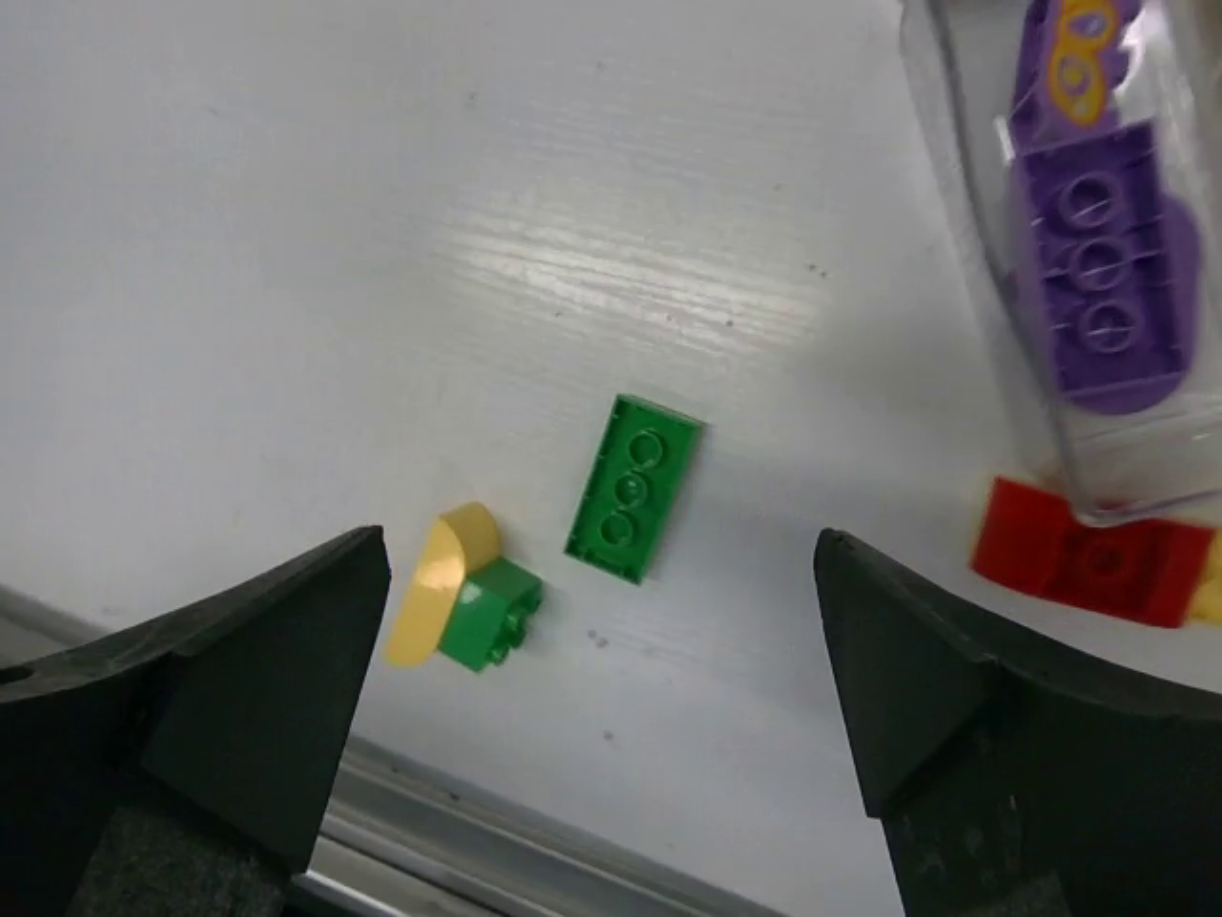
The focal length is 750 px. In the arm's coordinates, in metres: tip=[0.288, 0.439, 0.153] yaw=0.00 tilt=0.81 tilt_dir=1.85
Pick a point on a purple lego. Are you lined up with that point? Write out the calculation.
Purple lego: at (1110, 249)
Spot straight below the gripper: (716, 472)
Offset right in the picture: about 0.109 m
Offset up in the picture: about 0.066 m
Picture right, in the arm's axes = (cos(yaw), sin(yaw)) = (cos(0.00), sin(0.00)) = (1.000, 0.000)
Picture up, in the arm's axes = (-sin(yaw), cos(yaw)) = (0.000, 1.000)
Move = offset right * picture right + offset up * picture up = 0.109 * (1.000, 0.000) + 0.066 * (0.000, 1.000) = (0.109, 0.066) m
Goal = tip + move = (0.288, 0.439) + (0.109, 0.066) = (0.397, 0.505) m
Length of the move = sqrt(0.109^2 + 0.066^2) = 0.127 m
Lined up (within 0.02 m)? 0.127 >= 0.02, so no
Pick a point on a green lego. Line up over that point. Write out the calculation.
Green lego: at (652, 440)
Spot straight below the gripper: (716, 472)
Offset right in the picture: about -0.022 m
Offset up in the picture: about 0.012 m
Picture right, in the arm's axes = (cos(yaw), sin(yaw)) = (cos(0.00), sin(0.00)) = (1.000, 0.000)
Picture up, in the arm's axes = (-sin(yaw), cos(yaw)) = (0.000, 1.000)
Move = offset right * picture right + offset up * picture up = -0.022 * (1.000, 0.000) + 0.012 * (0.000, 1.000) = (-0.022, 0.012) m
Goal = tip + move = (0.288, 0.439) + (-0.022, 0.012) = (0.266, 0.451) m
Length of the move = sqrt((-0.022)^2 + 0.012^2) = 0.025 m
Lined up before the move (within 0.02 m)? 0.025 >= 0.02, so no
